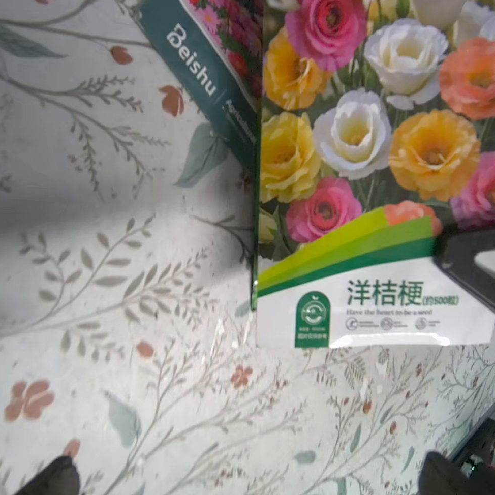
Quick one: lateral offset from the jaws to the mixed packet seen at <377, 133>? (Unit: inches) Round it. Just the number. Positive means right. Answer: +2
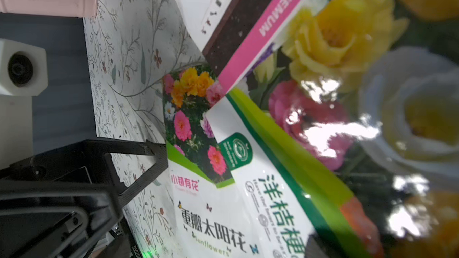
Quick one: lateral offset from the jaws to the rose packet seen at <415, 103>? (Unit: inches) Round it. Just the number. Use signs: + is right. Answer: +2
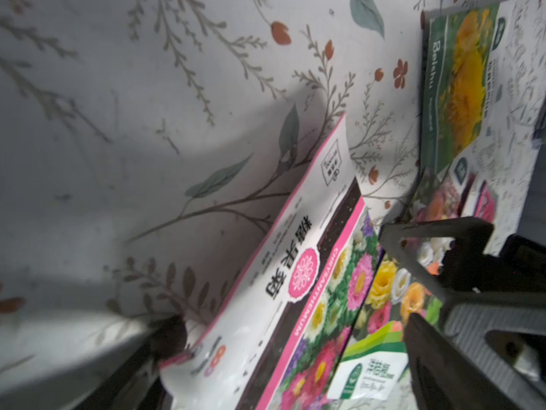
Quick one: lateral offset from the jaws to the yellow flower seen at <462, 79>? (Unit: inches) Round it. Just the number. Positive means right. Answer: +6
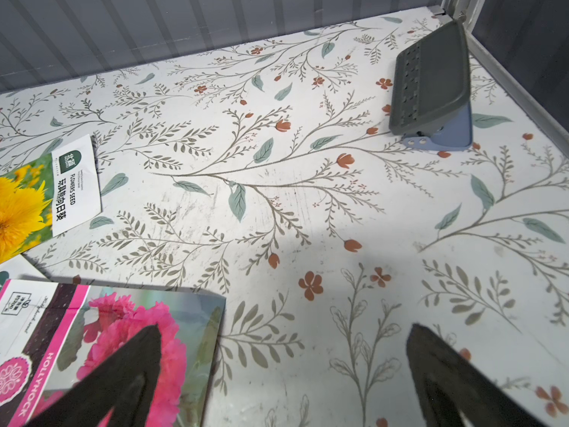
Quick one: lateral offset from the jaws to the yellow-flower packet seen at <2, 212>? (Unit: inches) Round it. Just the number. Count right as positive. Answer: -11
